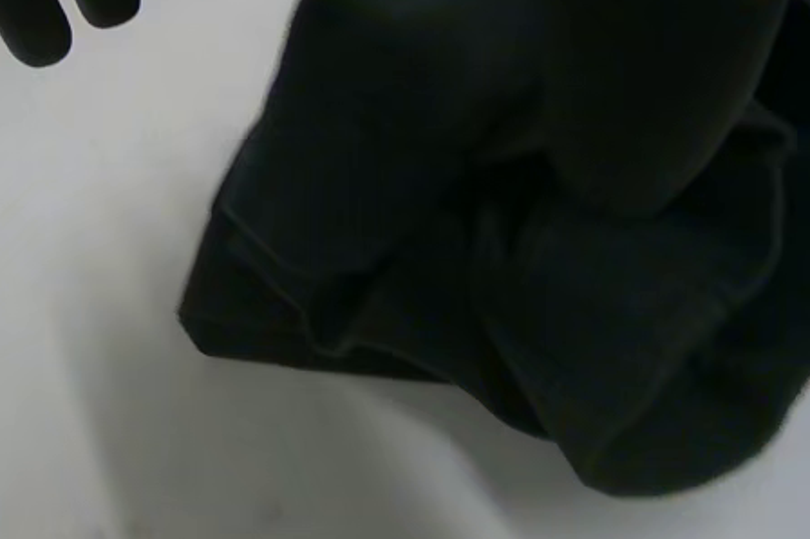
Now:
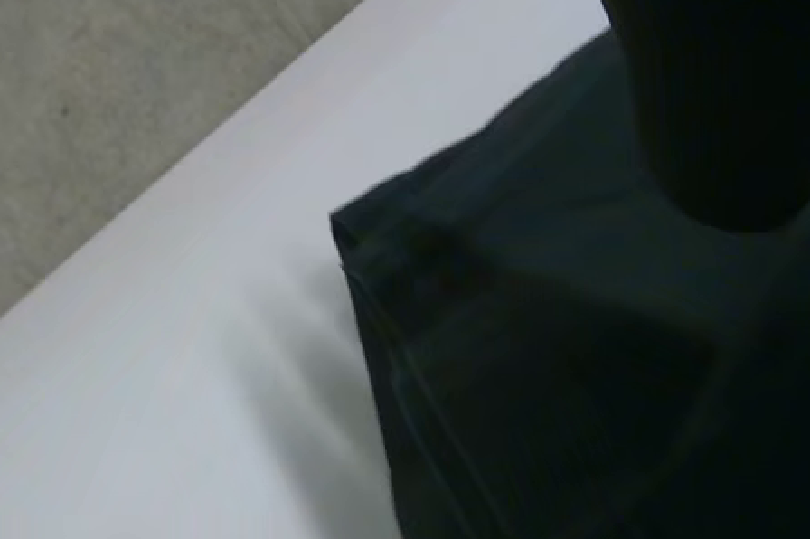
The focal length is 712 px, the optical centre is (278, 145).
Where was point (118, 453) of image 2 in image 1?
[1, 142]
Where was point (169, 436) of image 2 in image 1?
[52, 131]
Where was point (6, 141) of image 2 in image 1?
out of view
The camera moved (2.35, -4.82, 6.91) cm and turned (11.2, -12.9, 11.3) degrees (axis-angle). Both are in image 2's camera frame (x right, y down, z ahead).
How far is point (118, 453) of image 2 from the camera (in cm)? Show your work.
Same point in image 1: (1, 142)
Lens distortion: small
Corrected for the turn = (1, 142) rotated by (-11.2, 12.9, -11.3) degrees = (186, 316)
Shift in y = 316 - 453 = -137 px
Pixels from centre = 316 - 145 = 171 px
Depth = (focal length * move down - pixels from centre * move ahead) / shift = (712 * (-4.82) - 171 * 6.91) / (-137) = (-3431.84 - 1181.61) / (-137) = -4613.45 / (-137) = 33.7 cm
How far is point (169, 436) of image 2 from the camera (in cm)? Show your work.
Same point in image 1: (52, 131)
Lens distortion: small
Corrected for the turn = (52, 131) rotated by (-11.2, 12.9, -11.3) degrees = (231, 297)
Shift in y = 297 - 436 = -139 px
Pixels from centre = 297 - 145 = 152 px
Depth = (focal length * move down - pixels from centre * move ahead) / shift = (712 * (-4.82) - 152 * 6.91) / (-139) = (-3431.84 - 1050.32) / (-139) = -4482.16 / (-139) = 32.2 cm
